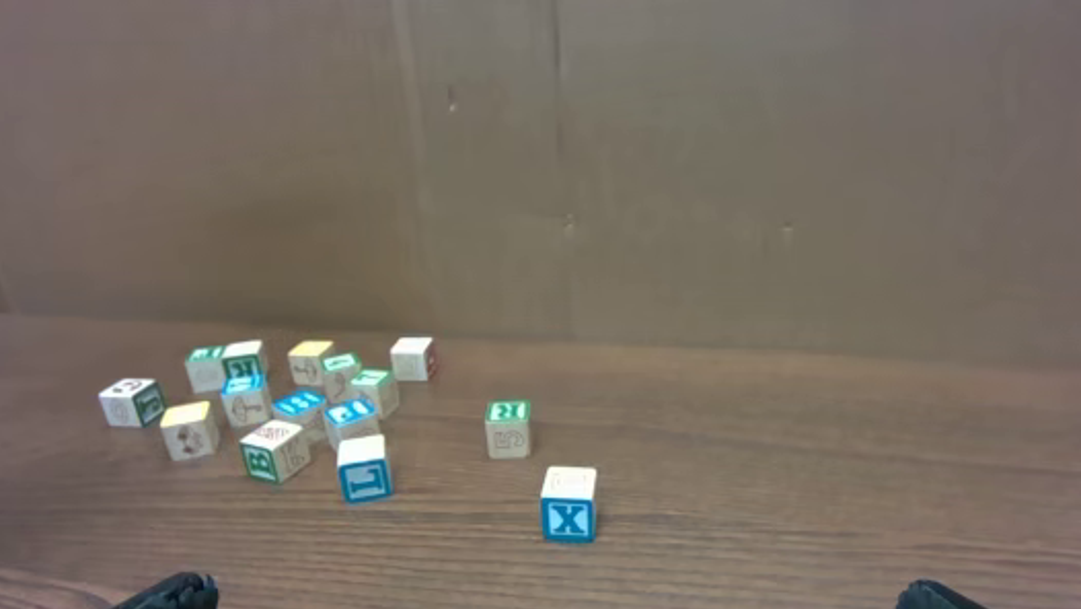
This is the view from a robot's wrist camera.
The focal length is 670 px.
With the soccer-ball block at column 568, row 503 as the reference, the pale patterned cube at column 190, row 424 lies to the left in the picture.
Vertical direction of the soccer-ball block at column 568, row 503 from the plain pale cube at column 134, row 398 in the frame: down
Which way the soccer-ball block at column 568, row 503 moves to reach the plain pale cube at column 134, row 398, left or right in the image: left.
